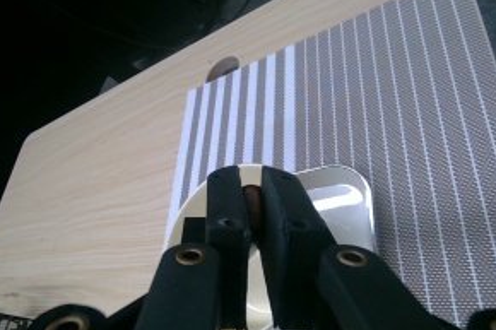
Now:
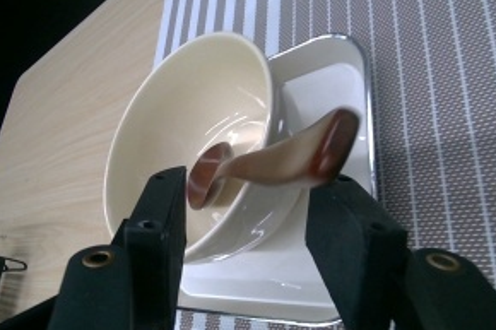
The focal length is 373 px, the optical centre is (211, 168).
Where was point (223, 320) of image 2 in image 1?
out of view
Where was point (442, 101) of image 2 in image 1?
[423, 226]
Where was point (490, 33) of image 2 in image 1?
[453, 181]
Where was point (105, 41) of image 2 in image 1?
[126, 120]
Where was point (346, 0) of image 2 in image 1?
[349, 133]
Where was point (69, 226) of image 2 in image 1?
[94, 291]
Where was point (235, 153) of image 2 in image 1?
hidden
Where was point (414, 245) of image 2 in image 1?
out of view
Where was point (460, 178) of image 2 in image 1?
[438, 285]
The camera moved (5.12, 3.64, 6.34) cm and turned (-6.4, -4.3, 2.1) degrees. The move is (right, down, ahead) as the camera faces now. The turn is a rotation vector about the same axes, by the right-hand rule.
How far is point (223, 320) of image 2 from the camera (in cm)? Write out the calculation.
Same point in image 1: out of view, so can't triangulate
Depth by eye ≈ 21.6 cm
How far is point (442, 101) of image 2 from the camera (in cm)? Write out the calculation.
Same point in image 1: (423, 226)
Lens distortion: small
With the camera's turn undone = (423, 226) rotated by (6.4, 4.3, -2.1) degrees = (461, 177)
Shift in y = 177 − 101 = 76 px
Pixels from centre = 177 − 168 = 9 px
Depth = (focal length × move down − pixels from centre × move ahead) ÷ shift = (373 × 3.64 − 9 × 6.34) ÷ 76 = (1357.72 − 57.06) ÷ 76 = 1300.66 ÷ 76 = 17.1 cm
